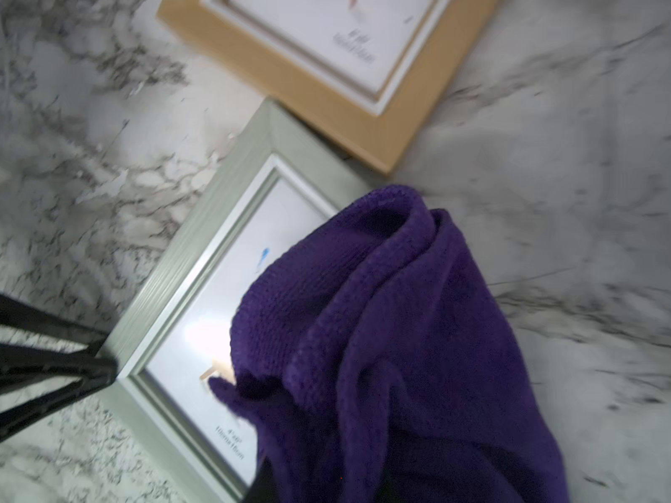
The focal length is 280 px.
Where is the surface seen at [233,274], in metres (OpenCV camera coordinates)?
(-0.059, 0.012, 0.160)

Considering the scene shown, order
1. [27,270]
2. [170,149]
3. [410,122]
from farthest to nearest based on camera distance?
[27,270] → [170,149] → [410,122]

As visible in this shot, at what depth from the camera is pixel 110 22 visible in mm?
169

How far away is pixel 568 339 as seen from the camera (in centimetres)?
13.8

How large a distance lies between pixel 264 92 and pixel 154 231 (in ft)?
0.346

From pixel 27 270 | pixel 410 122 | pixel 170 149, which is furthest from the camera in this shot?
pixel 27 270

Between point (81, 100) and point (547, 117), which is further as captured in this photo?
point (81, 100)

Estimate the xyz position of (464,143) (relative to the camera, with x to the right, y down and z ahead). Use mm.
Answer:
(62, -49, 137)

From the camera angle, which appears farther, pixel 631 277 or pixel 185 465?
pixel 185 465

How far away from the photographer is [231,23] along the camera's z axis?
0.464 feet

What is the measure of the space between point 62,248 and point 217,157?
13.3cm

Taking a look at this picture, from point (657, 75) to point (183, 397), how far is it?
0.282 metres

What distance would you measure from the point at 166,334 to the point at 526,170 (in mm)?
212

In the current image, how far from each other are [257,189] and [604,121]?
16.4 cm

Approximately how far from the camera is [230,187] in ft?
0.497

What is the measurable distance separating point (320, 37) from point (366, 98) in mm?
38

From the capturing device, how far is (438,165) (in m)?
0.140

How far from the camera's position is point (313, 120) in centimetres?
13.8

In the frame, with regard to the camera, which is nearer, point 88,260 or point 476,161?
point 476,161

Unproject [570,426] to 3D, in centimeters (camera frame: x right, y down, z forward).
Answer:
(11.1, 7.8, 14.1)

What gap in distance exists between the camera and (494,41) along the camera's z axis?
0.432ft

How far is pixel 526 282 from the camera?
0.456ft

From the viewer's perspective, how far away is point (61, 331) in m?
0.164
